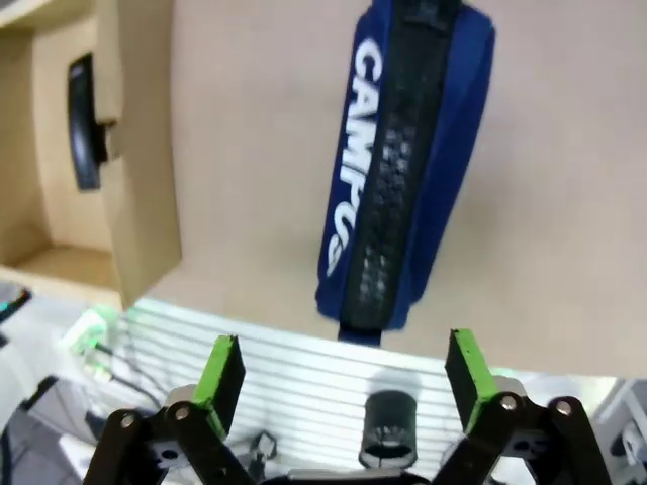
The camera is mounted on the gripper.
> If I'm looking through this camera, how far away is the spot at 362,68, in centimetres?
20.6 centimeters
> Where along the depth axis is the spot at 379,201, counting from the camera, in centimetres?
16.8 centimeters
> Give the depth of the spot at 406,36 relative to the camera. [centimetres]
14.5 centimeters
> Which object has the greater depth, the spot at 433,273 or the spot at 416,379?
the spot at 416,379
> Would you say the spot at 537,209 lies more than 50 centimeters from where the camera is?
nope
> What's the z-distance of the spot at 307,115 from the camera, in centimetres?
24.5 centimeters
